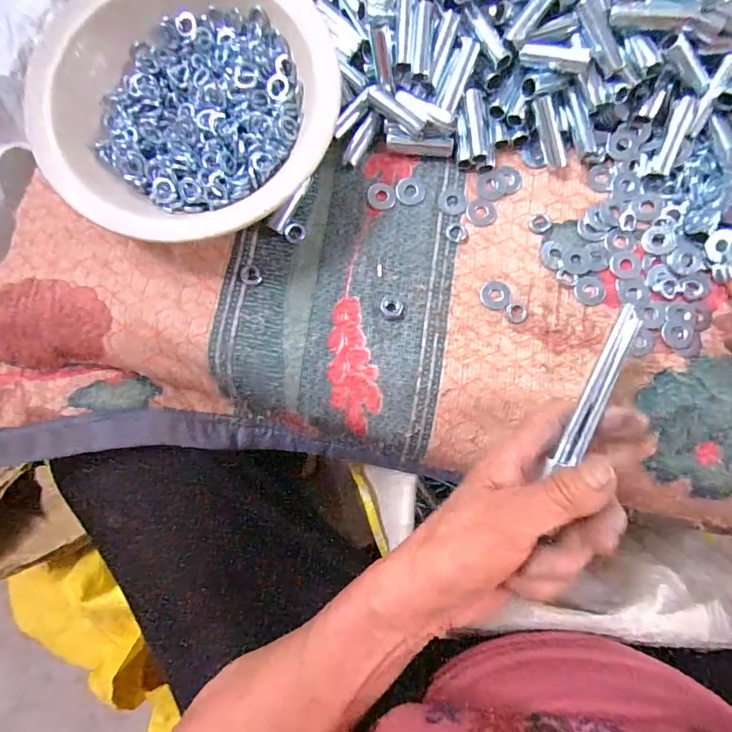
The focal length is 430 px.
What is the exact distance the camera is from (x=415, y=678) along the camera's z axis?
29.3 cm

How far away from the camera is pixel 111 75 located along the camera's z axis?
26.7 cm

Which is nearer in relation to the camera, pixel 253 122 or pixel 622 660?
pixel 253 122

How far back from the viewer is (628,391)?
25.4 cm

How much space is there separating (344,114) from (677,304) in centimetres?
23.9

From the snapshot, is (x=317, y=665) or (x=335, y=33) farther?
(x=335, y=33)

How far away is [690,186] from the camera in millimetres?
273

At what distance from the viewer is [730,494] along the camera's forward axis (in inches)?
10.14

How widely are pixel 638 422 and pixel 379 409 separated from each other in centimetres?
13.8

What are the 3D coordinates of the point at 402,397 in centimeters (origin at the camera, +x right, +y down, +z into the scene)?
(2.2, 1.9, 26.1)

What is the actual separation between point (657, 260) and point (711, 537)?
0.828 ft

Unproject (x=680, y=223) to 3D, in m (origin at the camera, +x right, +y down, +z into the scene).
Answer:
(0.195, -0.089, 0.269)

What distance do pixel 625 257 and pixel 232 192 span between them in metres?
0.24

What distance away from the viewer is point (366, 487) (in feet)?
1.32

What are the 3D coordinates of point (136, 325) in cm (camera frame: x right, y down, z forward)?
(-13.4, -2.3, 25.3)

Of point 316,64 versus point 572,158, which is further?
point 572,158

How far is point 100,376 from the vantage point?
283mm

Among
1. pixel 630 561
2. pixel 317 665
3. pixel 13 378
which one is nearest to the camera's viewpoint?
pixel 317 665

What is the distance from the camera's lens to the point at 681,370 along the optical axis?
25.8 cm

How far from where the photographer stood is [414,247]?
277 mm

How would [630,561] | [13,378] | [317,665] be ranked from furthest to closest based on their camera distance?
[630,561], [13,378], [317,665]

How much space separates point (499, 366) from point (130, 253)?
23.4 cm

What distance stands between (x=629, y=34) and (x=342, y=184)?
184mm
